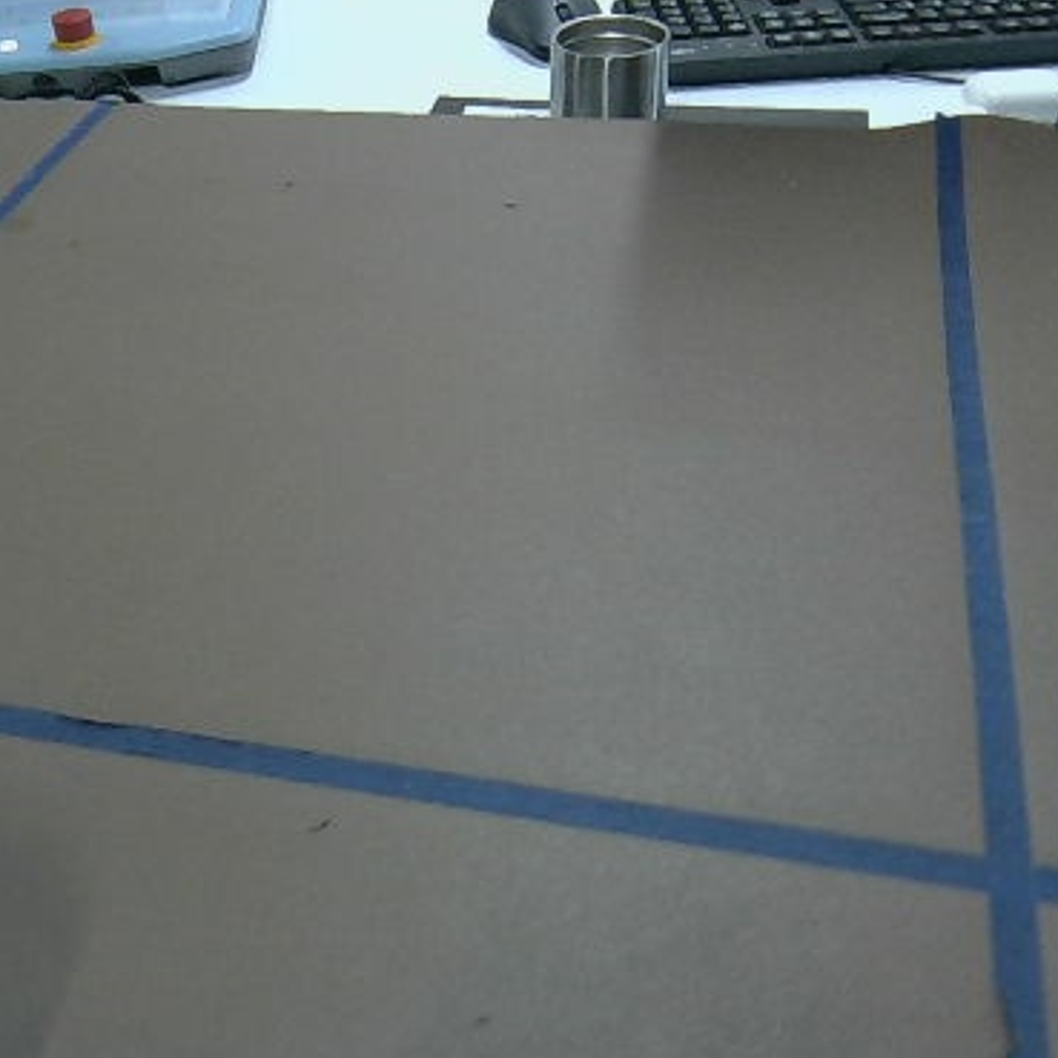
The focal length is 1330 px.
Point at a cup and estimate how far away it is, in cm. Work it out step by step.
Position in the image: (609, 61)
Edges: (551, 67), (666, 67)
Apparent size = 666 - 551 = 115 px
True size ≈ 5.5 cm
Depth = focal length × true size / apparent size = 1330 × 5.5 / 115 = 63.6 cm
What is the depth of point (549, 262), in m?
0.523
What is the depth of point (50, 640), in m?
0.382
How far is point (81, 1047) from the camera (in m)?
0.287
